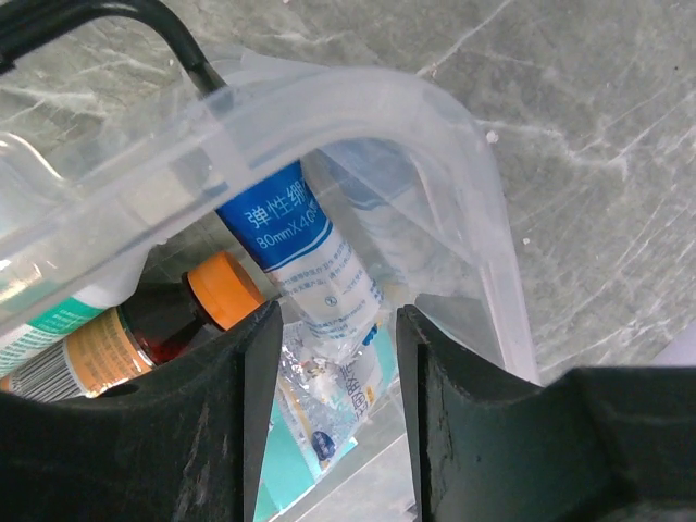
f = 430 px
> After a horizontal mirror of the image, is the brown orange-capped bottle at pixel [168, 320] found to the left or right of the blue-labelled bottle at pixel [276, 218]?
Right
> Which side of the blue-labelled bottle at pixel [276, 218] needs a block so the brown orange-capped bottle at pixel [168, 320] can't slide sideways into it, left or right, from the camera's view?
Left
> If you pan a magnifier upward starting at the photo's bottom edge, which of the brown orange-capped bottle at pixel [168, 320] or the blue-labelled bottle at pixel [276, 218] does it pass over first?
The brown orange-capped bottle
